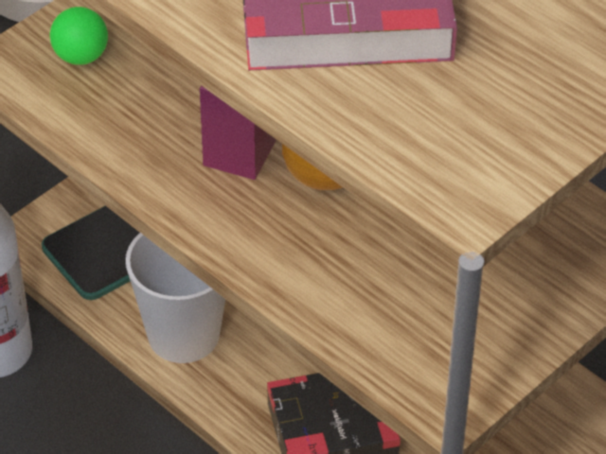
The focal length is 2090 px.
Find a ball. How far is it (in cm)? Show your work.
Pixel: (79, 35)
Endpoints: (58, 15), (99, 56)
Size in the image = √((99 - 58)² + (56 - 15)²) = 58 px
Actual size ≈ 4.2 cm
Distance = focal length × actual size / size in the image = 2090 × 4.2 / 58 = 151.3 cm
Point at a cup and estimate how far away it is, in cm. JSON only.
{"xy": [173, 317], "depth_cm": 155.5}
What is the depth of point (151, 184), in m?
1.47
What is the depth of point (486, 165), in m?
1.22
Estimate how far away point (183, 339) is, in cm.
158.1
